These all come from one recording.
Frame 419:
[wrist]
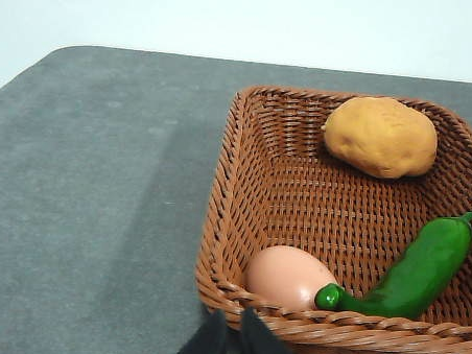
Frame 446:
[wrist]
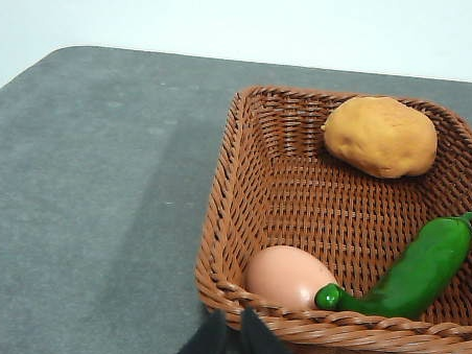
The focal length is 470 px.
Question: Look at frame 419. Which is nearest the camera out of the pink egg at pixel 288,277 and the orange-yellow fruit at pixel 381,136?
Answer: The pink egg is in front.

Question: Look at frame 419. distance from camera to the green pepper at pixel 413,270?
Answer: I'd estimate 27 cm.

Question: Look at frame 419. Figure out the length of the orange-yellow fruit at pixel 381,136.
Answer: About 9 cm.

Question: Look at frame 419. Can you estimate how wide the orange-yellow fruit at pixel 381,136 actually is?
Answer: Somewhere near 6 cm.

